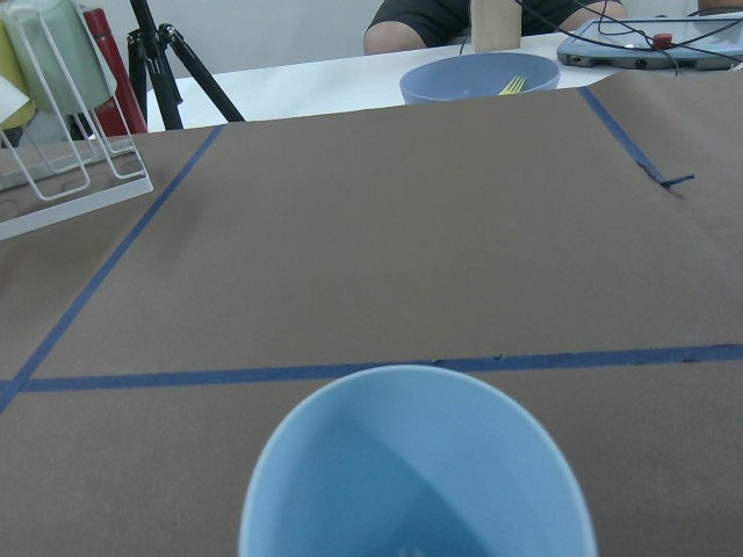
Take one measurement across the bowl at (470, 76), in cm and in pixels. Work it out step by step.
True size ≈ 19.7 cm
Edge pixels: (399, 83), (559, 67)
Apparent size = sqrt((559 - 399)^2 + (83 - 67)^2) = 161 px
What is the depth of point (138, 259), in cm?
40.0
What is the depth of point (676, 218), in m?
0.352
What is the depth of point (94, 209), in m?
0.478
